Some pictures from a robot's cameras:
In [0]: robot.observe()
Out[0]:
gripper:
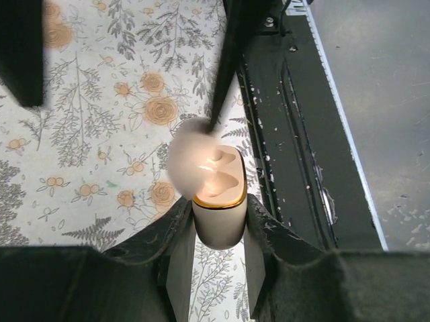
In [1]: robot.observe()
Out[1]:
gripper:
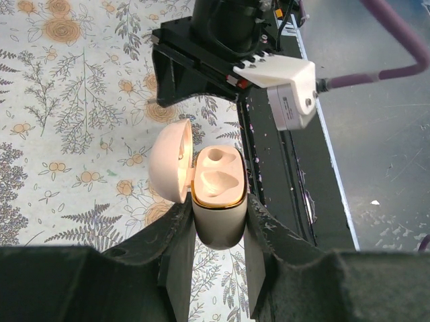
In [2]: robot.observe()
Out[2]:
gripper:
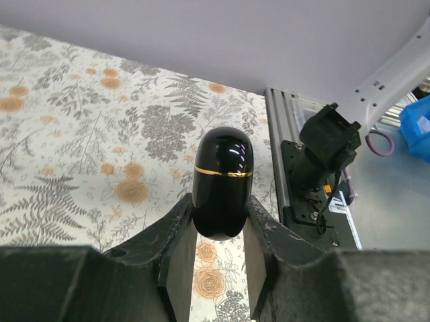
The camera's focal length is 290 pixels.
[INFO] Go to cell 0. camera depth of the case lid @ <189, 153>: 114mm
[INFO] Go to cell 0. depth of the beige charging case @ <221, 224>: 110mm
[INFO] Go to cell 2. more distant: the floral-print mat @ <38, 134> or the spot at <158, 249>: the floral-print mat @ <38, 134>
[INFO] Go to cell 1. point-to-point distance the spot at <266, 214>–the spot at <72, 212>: 269mm
